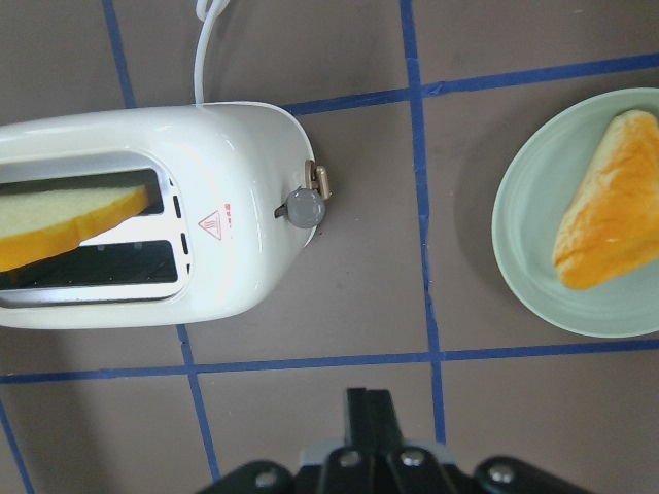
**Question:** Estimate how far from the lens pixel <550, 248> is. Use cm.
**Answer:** 40.1cm

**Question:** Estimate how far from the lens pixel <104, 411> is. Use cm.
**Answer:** 52.0cm

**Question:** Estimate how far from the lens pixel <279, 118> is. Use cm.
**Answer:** 36.4cm

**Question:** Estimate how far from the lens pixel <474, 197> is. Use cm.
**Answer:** 40.3cm

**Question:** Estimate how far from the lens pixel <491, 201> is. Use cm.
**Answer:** 40.2cm

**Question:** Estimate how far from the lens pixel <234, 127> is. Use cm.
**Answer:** 27.6cm

